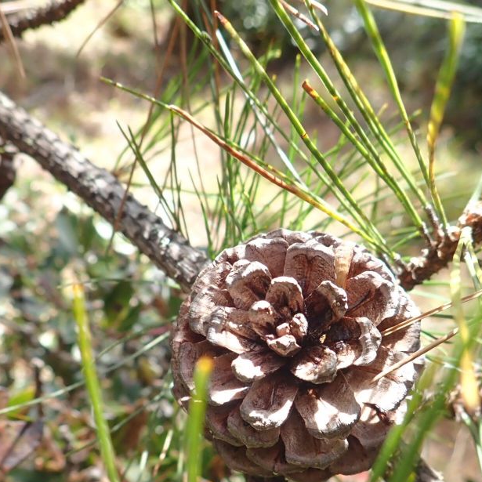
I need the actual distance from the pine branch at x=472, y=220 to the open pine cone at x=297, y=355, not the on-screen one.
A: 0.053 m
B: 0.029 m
A: 0.053 m
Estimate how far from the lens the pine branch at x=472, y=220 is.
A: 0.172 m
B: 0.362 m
A: 0.172 m
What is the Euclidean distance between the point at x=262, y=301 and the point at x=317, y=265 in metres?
0.016 m
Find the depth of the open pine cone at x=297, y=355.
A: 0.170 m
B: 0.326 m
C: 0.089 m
A: 0.170 m
